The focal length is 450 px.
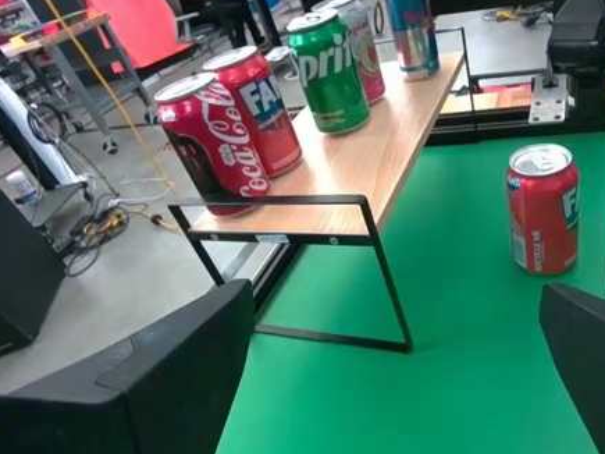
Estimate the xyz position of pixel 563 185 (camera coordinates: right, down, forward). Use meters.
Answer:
(0.230, -0.036, 0.369)

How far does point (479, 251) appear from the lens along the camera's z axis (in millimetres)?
497

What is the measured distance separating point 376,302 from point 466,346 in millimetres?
115

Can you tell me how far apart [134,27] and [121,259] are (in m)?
3.490

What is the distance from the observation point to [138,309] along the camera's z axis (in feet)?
6.969

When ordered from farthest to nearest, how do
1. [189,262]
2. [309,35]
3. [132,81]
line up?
[132,81] → [189,262] → [309,35]

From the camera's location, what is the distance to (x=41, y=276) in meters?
2.435

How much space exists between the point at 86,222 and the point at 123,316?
1154 mm

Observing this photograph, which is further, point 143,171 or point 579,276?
point 143,171

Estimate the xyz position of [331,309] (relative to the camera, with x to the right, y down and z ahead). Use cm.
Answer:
(3.4, 9.3, 50.8)

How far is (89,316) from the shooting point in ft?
7.267

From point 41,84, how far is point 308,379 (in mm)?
3927

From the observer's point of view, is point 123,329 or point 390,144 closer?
point 390,144

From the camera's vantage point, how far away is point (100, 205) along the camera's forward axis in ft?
10.412

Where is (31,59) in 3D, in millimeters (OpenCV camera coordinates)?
(-2042, -1277, 3656)

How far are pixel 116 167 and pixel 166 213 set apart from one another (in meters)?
1.176

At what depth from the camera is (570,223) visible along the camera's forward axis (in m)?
0.392

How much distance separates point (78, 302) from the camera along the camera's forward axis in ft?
7.718

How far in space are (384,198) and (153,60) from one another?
5.460m

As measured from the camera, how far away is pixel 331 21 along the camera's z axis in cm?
44.4

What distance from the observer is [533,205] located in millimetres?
384

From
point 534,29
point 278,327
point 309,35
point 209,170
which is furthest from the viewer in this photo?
point 534,29

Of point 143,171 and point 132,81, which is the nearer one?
point 143,171
